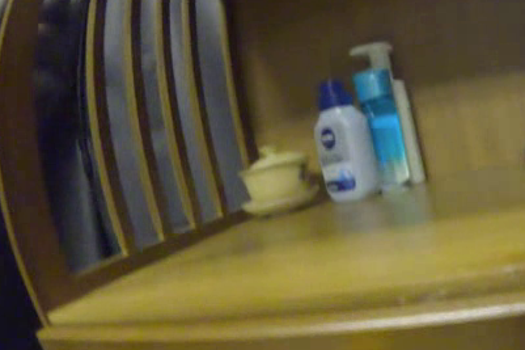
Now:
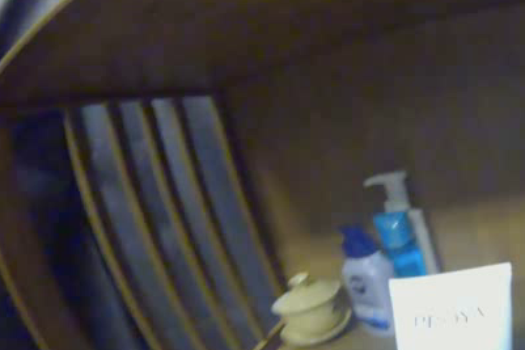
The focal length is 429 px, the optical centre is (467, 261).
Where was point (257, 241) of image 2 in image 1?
[237, 122]
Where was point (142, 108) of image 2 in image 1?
out of view
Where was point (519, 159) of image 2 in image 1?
[504, 43]
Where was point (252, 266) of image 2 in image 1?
[226, 141]
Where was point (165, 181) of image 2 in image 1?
[163, 39]
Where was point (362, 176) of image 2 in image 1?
[348, 47]
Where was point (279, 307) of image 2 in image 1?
[245, 173]
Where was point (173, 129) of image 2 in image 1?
[181, 7]
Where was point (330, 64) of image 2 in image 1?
out of view
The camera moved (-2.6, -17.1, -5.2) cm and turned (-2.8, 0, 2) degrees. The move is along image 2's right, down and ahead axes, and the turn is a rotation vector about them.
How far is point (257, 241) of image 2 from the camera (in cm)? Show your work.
In image 1: (237, 122)
Lens distortion: too large to triangulate
Depth ≈ 47.8 cm
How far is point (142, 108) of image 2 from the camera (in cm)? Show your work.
In image 1: out of view, so can't triangulate
Depth ≈ 30.3 cm
